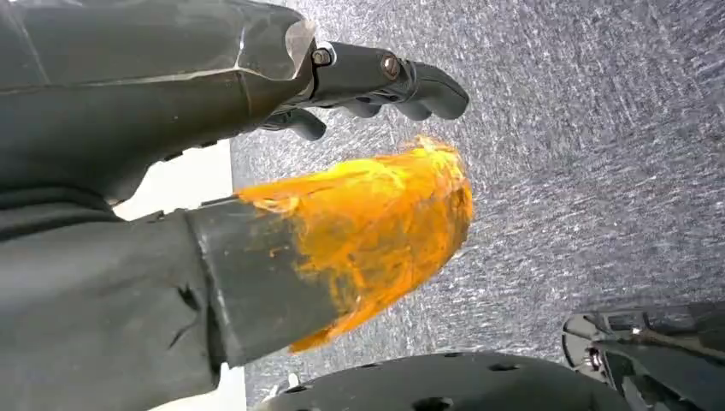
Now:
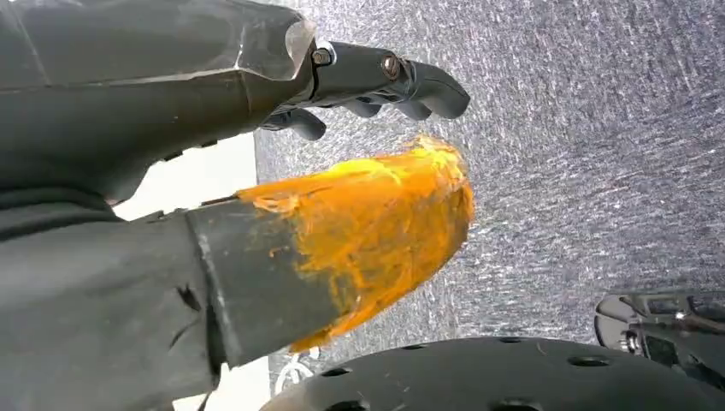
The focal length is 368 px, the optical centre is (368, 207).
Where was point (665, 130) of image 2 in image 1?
[613, 158]
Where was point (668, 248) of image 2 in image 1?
[623, 268]
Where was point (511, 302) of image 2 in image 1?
[485, 325]
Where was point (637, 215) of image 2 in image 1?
[594, 237]
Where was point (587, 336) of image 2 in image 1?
[557, 354]
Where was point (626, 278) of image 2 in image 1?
[588, 297]
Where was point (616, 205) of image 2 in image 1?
[576, 228]
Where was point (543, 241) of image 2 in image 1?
[511, 264]
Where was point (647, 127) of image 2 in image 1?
[598, 155]
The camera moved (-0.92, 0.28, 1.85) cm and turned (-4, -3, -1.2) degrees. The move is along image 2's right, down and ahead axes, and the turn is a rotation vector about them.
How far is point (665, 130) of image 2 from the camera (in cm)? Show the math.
Same point in image 1: (613, 158)
Lens distortion: small
With the camera's turn undone = (613, 158) rotated by (4, 3, 1.2) degrees = (646, 135)
Disparity in x = 646 - 665 = -19 px
Pixels from centre = 646 - 368 = 278 px
Depth = (focal length * move right - pixels from centre * move ahead) / disparity = (368 * (-0.92) - 278 * 1.85) / (-19) = (-338.56 - 514.3) / (-19) = -852.86 / (-19) = 44.9 cm
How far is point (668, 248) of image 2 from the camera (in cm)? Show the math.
Same point in image 1: (623, 268)
Lens distortion: small
With the camera's turn undone = (623, 268) rotated by (4, 3, 1.2) degrees = (649, 249)
Disparity in x = 649 - 668 = -19 px
Pixels from centre = 649 - 368 = 281 px
Depth = (focal length * move right - pixels from centre * move ahead) / disparity = (368 * (-0.92) - 281 * 1.85) / (-19) = (-338.56 - 519.85) / (-19) = -858.41 / (-19) = 45.2 cm
